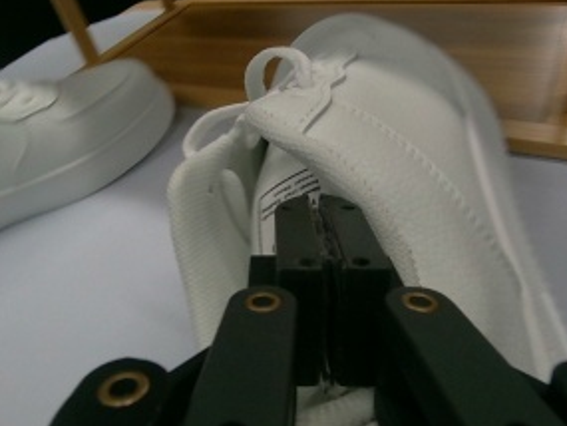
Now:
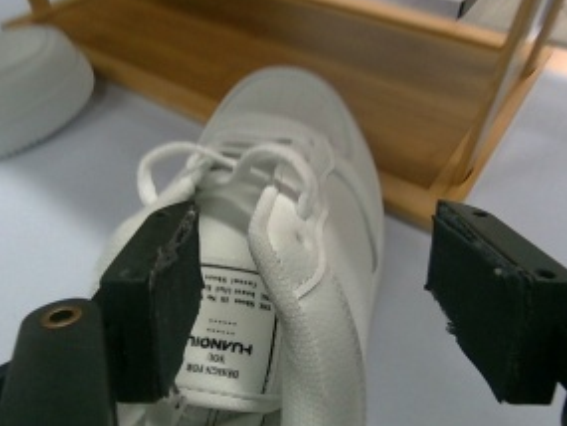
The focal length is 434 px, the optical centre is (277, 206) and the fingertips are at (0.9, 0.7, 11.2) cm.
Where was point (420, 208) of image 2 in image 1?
[537, 137]
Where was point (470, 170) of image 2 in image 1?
out of view
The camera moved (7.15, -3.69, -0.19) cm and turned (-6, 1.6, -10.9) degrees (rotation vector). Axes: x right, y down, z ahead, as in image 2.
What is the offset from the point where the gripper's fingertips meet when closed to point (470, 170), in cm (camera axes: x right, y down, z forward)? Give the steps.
Same point in image 1: out of view, so can't triangulate
Depth by eye ≈ 26.4 cm
Right of the camera = (x - centre x) × depth / focal length = (470 - 277) × 26.4 / 434 = 11.7 cm
Down from the camera = (y - centre y) × depth / focal length = (170 - 206) × 26.4 / 434 = -2.2 cm
From the fingertips = (right, down, depth) - fingertips = (11.7, -2.2, 26.4) - (0.9, 0.7, 11.2) = (10.8, -2.9, 15.2) cm
Between the fingers? no
